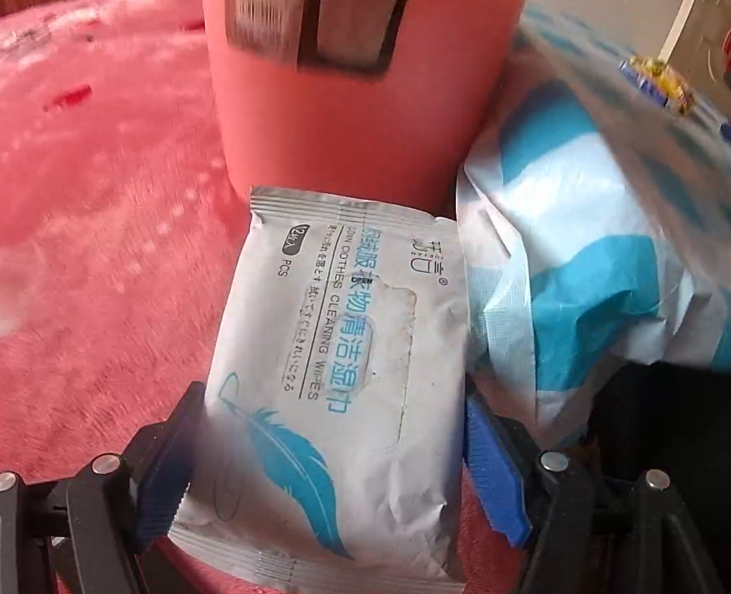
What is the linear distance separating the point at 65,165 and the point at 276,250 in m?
0.26

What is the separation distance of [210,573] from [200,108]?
1.142 feet

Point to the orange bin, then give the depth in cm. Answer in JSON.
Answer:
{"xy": [361, 28], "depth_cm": 12.5}

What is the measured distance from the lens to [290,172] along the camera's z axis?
19.9 centimetres

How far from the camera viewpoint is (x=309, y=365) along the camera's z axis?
0.10 meters

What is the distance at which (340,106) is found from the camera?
158mm

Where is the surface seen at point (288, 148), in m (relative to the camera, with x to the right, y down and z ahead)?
(-0.038, -0.076, 0.184)

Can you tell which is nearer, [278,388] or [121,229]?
[278,388]

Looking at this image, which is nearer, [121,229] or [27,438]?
[27,438]

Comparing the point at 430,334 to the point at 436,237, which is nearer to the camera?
the point at 430,334

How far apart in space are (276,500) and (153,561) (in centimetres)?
10.8

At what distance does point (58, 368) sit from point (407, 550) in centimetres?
19.6

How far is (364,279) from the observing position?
0.12 m

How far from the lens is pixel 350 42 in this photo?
0.13m

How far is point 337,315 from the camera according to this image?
112 mm

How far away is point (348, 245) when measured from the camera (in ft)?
0.41

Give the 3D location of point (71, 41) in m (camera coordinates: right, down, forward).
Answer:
(-0.432, -0.384, 0.360)

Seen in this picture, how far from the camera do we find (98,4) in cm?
44.8

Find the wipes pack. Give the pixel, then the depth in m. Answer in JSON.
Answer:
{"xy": [336, 388], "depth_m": 0.103}
